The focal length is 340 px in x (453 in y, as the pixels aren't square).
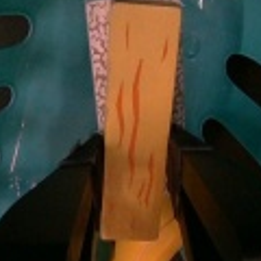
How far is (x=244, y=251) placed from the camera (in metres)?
0.074

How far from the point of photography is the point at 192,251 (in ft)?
0.379

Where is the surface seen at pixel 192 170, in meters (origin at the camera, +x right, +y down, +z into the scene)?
(0.019, 0.009, 0.105)

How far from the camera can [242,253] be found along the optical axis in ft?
0.242

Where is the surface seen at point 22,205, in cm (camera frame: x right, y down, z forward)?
(-2.8, 1.5, 8.9)

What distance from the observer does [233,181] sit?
9.6 cm

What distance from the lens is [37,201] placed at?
0.297 ft

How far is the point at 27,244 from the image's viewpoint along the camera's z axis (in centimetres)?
7.4

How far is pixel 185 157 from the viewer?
4.43 inches

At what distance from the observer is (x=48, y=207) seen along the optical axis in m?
0.088
